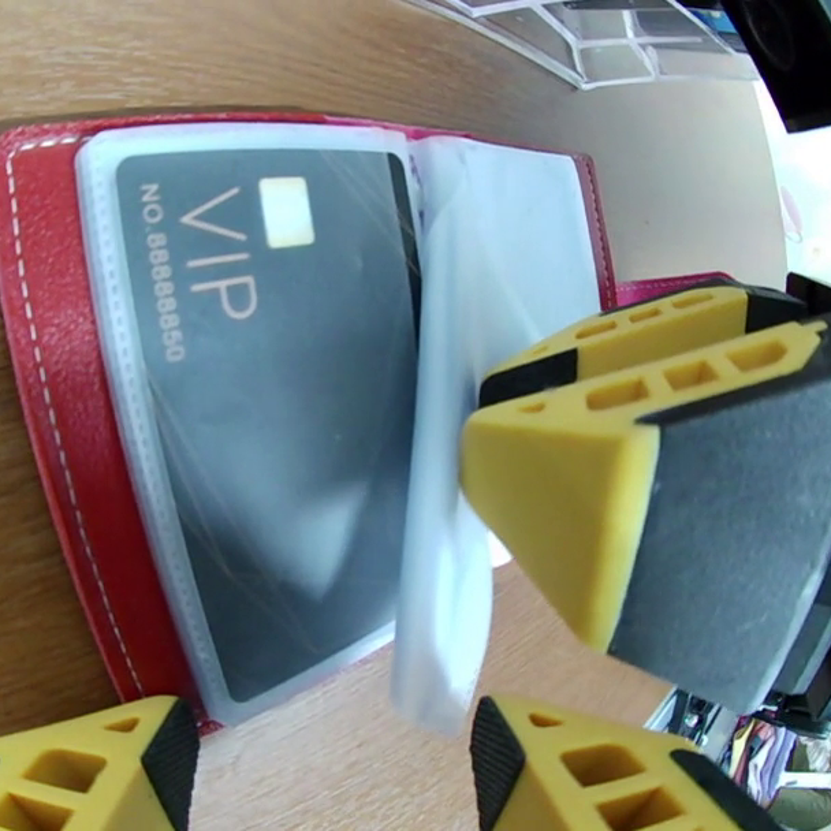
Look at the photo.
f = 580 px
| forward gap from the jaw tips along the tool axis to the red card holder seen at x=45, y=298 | 0.4 in |
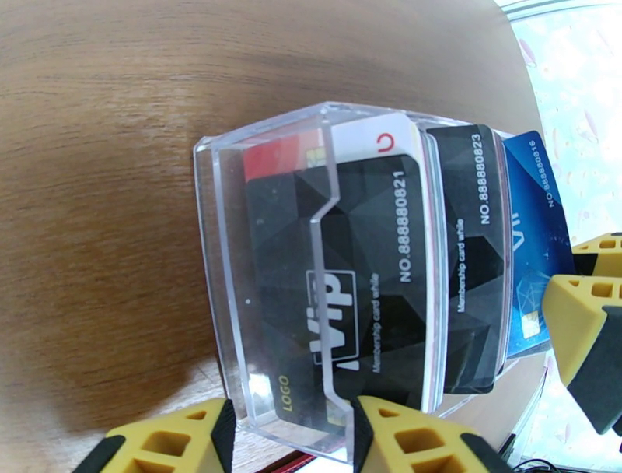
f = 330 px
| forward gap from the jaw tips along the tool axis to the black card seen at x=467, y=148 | 0.9 in |
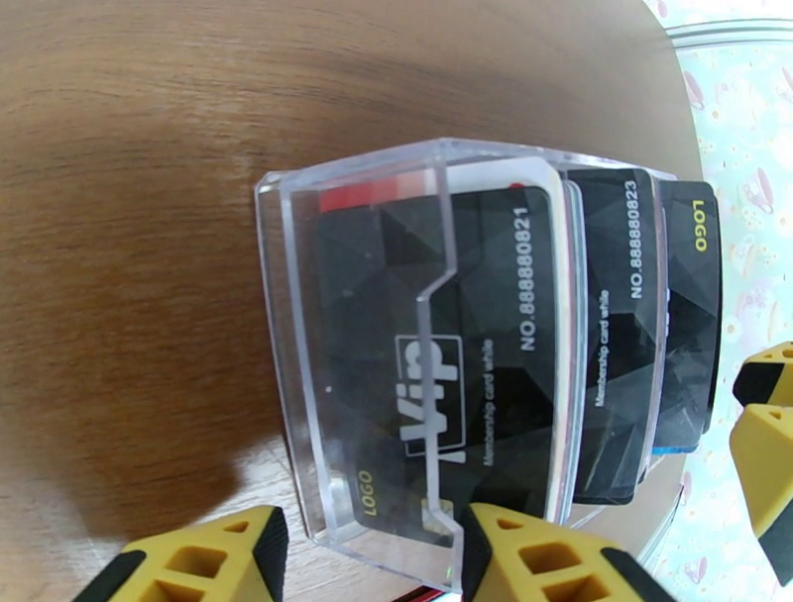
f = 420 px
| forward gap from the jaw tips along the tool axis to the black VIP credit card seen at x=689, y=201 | 1.4 in |
